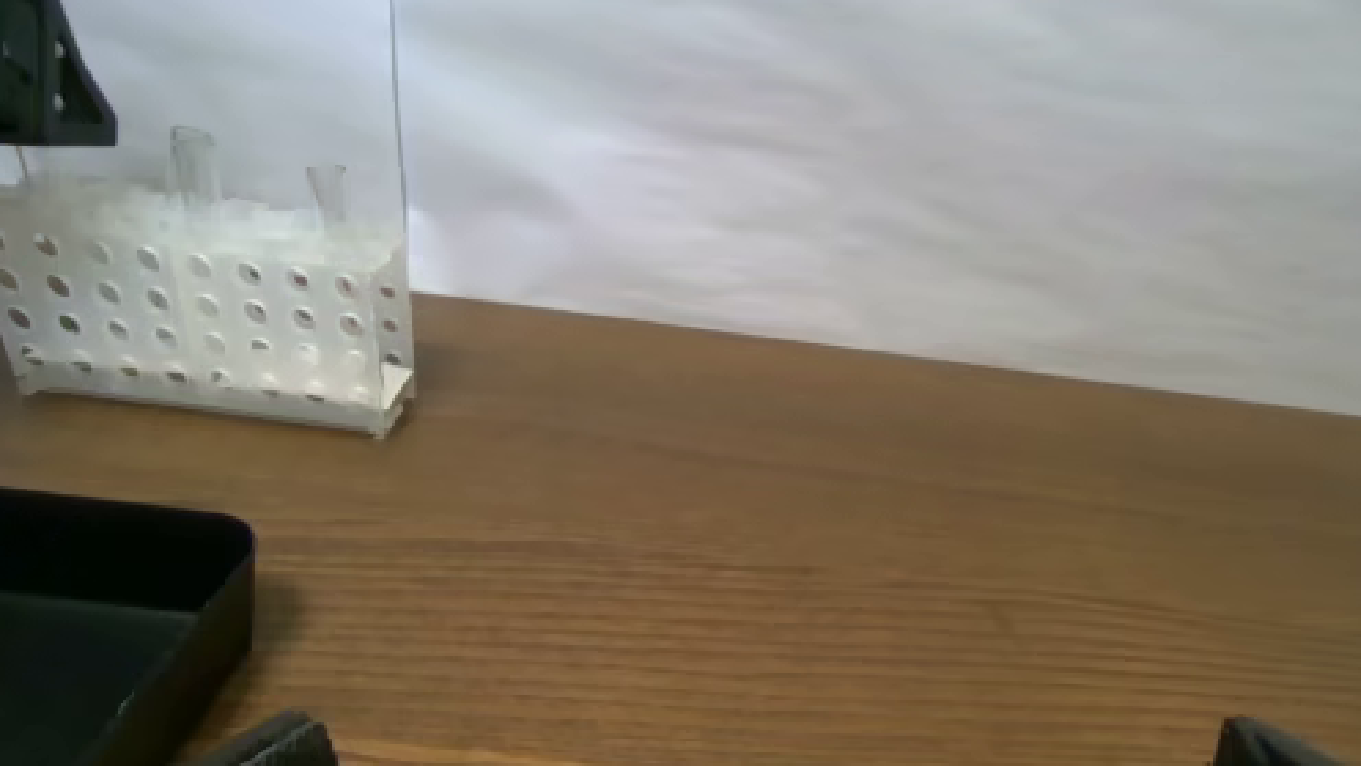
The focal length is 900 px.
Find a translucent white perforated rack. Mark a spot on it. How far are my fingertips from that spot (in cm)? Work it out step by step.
Where the fingertips would meet: pixel (779, 761), depth ≈ 9.8 cm
Translucent white perforated rack: pixel (185, 297), depth ≈ 40.9 cm
Forward = object depth − fingertip depth = 40.9 − 9.8 = 31.1 cm
Right of the fingertips ≈ -27.2 cm
Down from the fingertips ≈ -12.0 cm
Total distance = √(forward² + right² + down²) = √(31.1² + (-27.2)² + (-12.0)²) = 43.0 cm
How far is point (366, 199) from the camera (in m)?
0.572
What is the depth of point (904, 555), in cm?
43.3
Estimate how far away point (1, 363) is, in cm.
45.1
